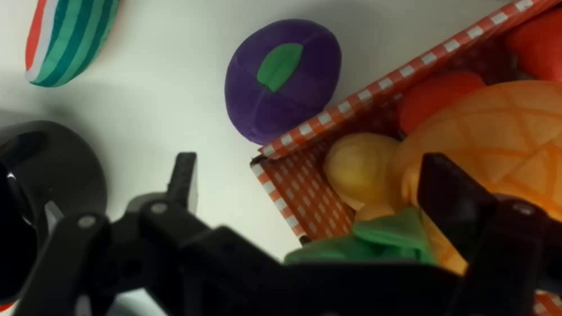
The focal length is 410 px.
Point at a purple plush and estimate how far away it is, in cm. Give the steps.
Location: (281, 79)
Opposite edges: (226, 107), (338, 43)
Size in pixels = sqrt((338 - 226)^2 + (107 - 43)^2) = 129 px
Physical size: about 7.7 cm
Depth = focal length * physical size / size in pixels = 410 * 7.7 / 129 = 24.5 cm
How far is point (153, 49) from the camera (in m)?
0.314
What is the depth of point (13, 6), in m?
0.332
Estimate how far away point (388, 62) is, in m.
0.280
